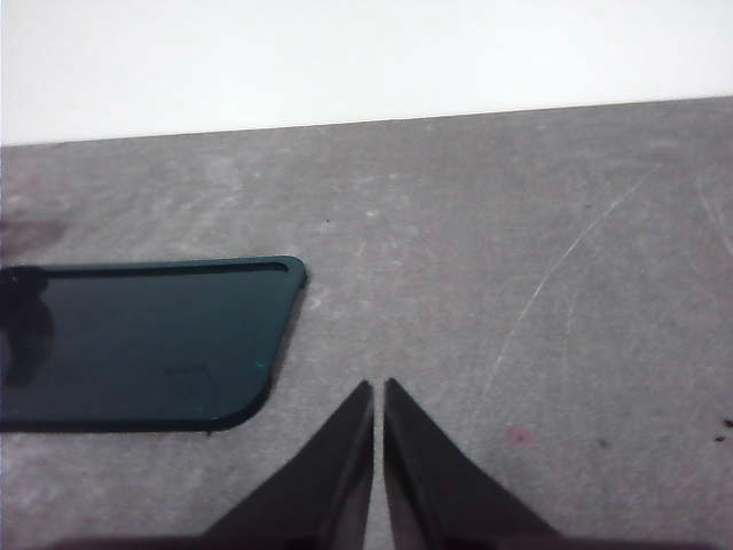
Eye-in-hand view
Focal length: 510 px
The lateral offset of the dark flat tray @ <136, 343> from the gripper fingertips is 6.1 inches left.
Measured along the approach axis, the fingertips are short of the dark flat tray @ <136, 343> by 7.6 inches.
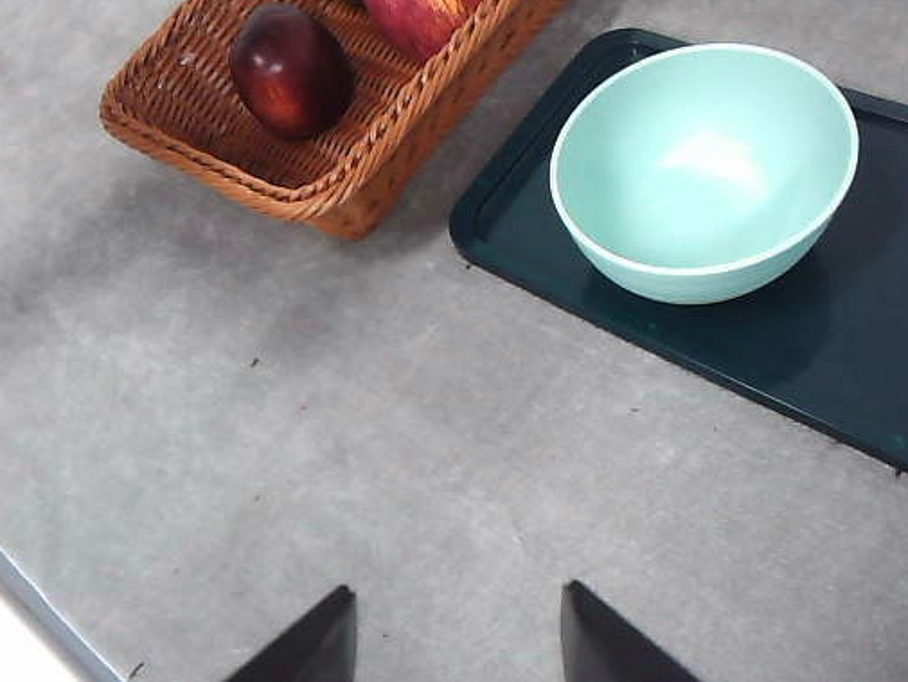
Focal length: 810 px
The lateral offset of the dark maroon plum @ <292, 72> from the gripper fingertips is 3.4 inches left.
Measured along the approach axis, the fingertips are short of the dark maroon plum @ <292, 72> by 14.3 inches.
